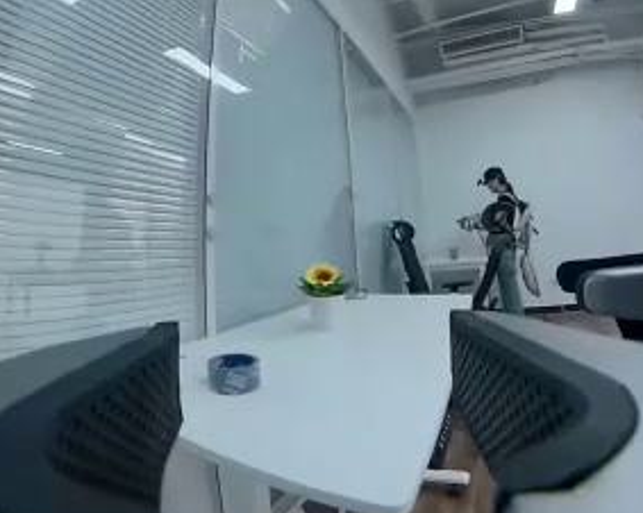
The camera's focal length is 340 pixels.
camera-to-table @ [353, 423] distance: 19.3 inches
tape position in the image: [237, 375]
